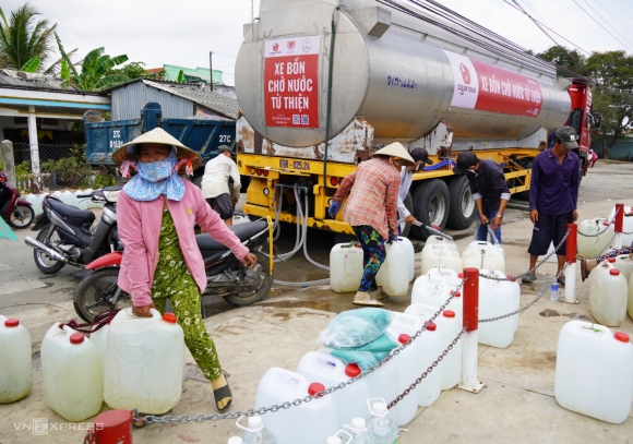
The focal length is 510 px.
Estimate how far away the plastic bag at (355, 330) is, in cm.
268.9
